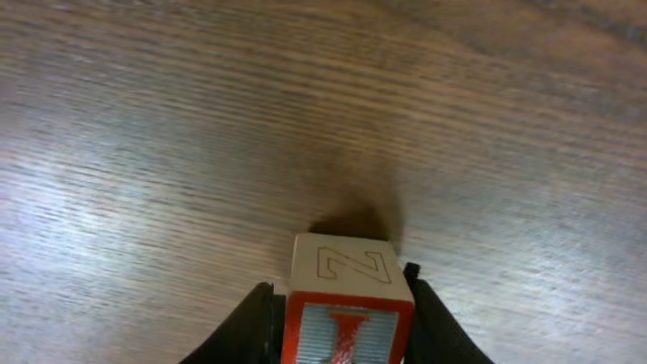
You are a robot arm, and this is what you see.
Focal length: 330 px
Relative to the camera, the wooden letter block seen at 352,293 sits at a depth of 7.4 centimetres.
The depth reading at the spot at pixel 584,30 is 8.1 centimetres.
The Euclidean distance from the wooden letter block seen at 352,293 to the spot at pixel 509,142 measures 6.1 centimetres.
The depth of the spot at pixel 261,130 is 9.7 centimetres.
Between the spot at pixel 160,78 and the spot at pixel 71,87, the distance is 2.9 centimetres.
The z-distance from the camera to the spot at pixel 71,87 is 9.8 centimetres.
